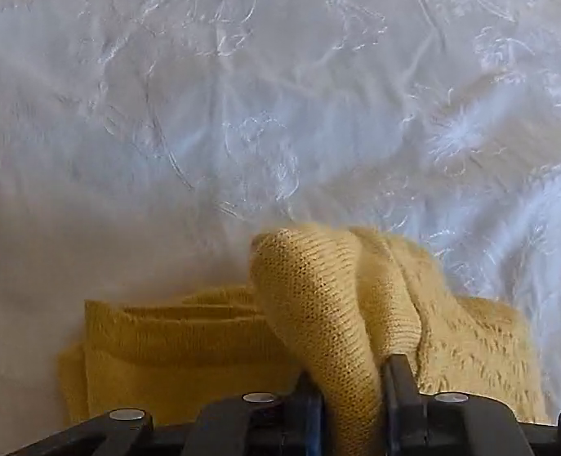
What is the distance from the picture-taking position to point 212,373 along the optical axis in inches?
8.03

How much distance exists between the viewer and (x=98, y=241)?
0.783ft

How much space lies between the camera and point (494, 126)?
0.37 metres

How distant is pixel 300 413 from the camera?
0.354 feet

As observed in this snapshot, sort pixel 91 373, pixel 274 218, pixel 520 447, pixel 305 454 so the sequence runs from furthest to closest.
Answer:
1. pixel 274 218
2. pixel 91 373
3. pixel 305 454
4. pixel 520 447

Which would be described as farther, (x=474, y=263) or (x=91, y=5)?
(x=474, y=263)

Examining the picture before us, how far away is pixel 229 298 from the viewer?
0.24 m

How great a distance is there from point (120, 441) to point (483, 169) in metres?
0.31

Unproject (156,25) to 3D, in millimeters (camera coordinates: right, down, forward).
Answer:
(-65, -102, 294)

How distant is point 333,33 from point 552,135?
0.576ft

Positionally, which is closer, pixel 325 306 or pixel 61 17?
pixel 325 306

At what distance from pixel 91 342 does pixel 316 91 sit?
7.07 inches

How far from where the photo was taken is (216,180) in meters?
0.27

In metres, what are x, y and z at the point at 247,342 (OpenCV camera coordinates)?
(-0.011, 0.039, 0.204)

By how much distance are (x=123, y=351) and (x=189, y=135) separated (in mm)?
108

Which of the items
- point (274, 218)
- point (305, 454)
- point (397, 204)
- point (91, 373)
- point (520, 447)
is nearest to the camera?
point (520, 447)

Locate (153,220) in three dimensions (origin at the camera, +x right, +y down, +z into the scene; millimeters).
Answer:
(-54, -3, 253)

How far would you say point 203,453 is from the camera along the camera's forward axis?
0.275 feet

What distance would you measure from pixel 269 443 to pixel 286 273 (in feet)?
0.12

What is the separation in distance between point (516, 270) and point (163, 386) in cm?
22.0

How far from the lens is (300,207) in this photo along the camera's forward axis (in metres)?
0.29

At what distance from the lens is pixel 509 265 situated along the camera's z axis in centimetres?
33.1

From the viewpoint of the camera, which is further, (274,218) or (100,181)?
(274,218)
